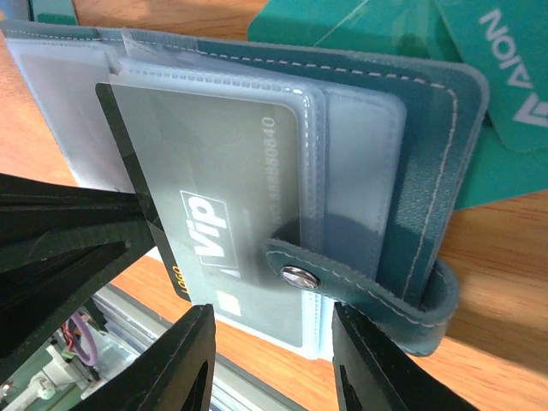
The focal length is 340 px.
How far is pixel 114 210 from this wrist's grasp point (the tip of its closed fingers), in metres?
0.06

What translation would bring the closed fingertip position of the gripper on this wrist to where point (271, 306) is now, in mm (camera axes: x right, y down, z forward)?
(-1, -2, 8)

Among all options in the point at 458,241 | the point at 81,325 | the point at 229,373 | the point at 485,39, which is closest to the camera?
the point at 485,39

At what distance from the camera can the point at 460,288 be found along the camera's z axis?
7.6 centimetres

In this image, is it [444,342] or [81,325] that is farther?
[81,325]

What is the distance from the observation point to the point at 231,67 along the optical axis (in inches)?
2.66

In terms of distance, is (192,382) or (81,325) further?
(81,325)

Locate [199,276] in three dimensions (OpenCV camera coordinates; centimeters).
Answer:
(-2.4, 2.5, 11.3)

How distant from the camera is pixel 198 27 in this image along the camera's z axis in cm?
8.0

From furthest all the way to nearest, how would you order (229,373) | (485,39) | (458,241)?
1. (229,373)
2. (458,241)
3. (485,39)

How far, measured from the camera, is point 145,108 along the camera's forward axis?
0.257 feet

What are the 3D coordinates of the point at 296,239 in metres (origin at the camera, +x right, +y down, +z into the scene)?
(0.006, 0.009, 0.080)

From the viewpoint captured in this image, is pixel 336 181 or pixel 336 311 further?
pixel 336 311

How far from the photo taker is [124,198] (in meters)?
0.12

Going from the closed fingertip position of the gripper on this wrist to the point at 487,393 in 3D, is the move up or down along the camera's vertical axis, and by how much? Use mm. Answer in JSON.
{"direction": "down", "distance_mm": 17}

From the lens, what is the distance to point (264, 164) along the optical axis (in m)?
0.07

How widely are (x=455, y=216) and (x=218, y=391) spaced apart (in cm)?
24.3

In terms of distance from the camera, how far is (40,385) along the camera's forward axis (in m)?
1.22

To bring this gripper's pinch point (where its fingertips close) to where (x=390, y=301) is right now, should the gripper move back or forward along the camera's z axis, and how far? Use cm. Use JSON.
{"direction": "back", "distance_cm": 2.5}

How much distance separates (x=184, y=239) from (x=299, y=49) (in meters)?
0.07

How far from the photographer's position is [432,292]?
0.239 feet

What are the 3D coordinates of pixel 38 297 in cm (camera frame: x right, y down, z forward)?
(-7.9, 3.2, 11.3)

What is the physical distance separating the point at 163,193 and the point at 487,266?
0.08 m

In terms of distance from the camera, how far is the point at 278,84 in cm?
6.1

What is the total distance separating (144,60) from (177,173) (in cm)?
2.8

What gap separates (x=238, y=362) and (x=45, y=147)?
0.17m

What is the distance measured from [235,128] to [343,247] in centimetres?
3.5
